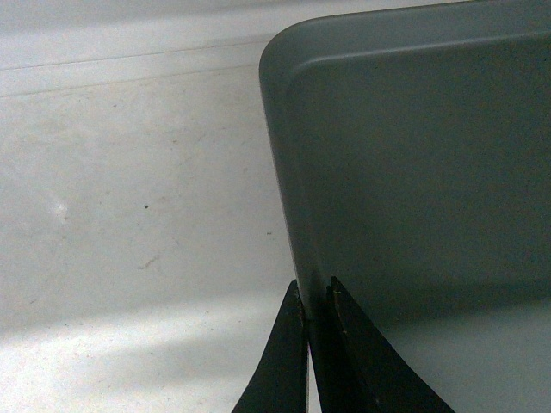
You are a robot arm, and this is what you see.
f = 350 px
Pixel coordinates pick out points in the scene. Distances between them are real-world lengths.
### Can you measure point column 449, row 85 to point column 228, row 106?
The distance from point column 449, row 85 to point column 228, row 106 is 18 cm.

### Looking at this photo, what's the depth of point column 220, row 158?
The distance from the camera to point column 220, row 158 is 25 cm.

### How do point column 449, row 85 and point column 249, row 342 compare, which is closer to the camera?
For point column 449, row 85 versus point column 249, row 342, closer to the camera is point column 449, row 85.

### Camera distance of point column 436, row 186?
Judging by eye, point column 436, row 186 is 12 cm from the camera.

